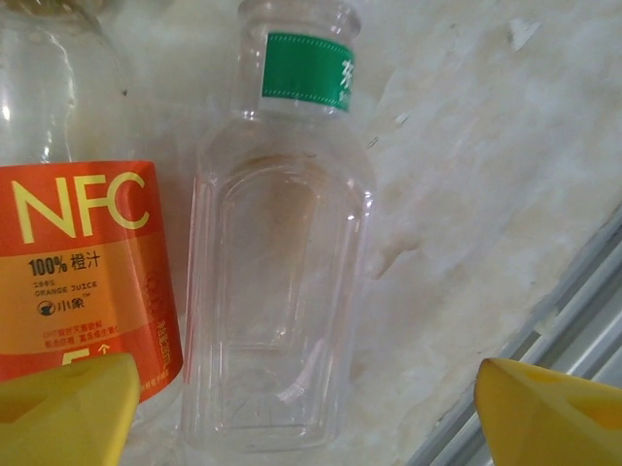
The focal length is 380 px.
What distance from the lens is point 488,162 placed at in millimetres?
176

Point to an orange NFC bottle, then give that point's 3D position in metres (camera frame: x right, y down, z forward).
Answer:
[87, 272], at (-0.061, 0.010, 0.107)

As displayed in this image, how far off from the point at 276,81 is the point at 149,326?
8.6 centimetres

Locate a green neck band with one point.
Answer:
(303, 70)

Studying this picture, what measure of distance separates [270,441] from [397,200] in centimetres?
13.8

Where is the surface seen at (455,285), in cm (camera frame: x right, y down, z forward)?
(7.5, 2.5, 18.9)

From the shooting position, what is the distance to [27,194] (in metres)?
0.099

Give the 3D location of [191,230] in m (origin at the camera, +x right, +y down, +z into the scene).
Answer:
(-0.049, -0.002, 0.165)

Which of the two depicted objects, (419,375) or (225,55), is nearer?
(225,55)

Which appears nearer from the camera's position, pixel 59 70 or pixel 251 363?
pixel 59 70

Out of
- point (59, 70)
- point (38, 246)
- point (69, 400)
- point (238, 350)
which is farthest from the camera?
point (238, 350)

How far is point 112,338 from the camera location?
0.112 meters

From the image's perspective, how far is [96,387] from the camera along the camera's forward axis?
3.02 inches

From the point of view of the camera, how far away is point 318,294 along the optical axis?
0.591ft

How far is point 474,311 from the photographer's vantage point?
0.637 ft

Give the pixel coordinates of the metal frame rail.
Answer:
(544, 359)

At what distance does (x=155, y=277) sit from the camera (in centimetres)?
12.5

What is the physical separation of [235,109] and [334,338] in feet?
0.377

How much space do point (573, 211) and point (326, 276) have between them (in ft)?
0.420

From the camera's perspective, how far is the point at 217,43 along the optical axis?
14.9cm
